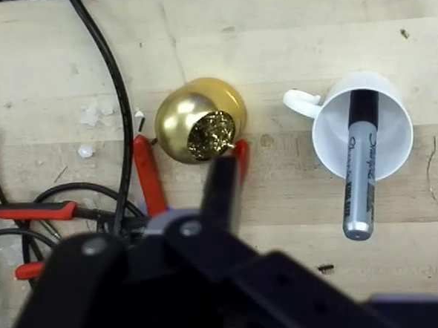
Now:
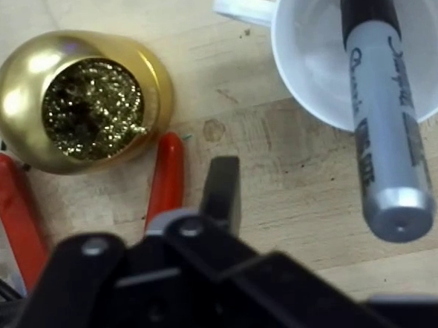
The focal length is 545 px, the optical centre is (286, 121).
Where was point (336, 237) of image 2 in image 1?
[328, 209]
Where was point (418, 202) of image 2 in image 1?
[365, 229]
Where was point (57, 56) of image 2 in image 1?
[194, 104]
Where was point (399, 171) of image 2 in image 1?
[360, 213]
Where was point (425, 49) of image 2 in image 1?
[388, 136]
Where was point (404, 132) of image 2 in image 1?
[367, 194]
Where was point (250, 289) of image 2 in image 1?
on the gripper
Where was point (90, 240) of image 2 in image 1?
on the gripper
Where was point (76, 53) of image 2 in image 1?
[206, 107]
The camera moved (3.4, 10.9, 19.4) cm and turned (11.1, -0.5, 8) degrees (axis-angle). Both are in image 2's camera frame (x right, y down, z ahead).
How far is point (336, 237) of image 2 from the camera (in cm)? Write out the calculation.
Match in image 1: (328, 209)
Lens distortion: small
Without the rotation = (328, 209) rotated by (-11.1, 0.5, -8) degrees = (355, 314)
Parallax in y = 314 - 237 = 77 px
Pixels from centre = 314 - 121 = 193 px
Depth = (focal length * move down - pixels from centre * move ahead) / parallax = (545 * 10.9 - 193 * 19.4) / 77 = (5940.5 - 3744.2) / 77 = 2196.3 / 77 = 28.5 cm
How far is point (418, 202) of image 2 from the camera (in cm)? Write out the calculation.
Match in image 1: (365, 229)
Lens distortion: small
Without the rotation = (365, 229) rotated by (-11.1, 0.5, -8) degrees = (397, 331)
Parallax in y = 331 - 202 = 129 px
Pixels from centre = 331 - 121 = 210 px
Depth = (focal length * move down - pixels from centre * move ahead) / parallax = (545 * 10.9 - 210 * 19.4) / 129 = (5940.5 - 4074) / 129 = 1866.5 / 129 = 14.5 cm
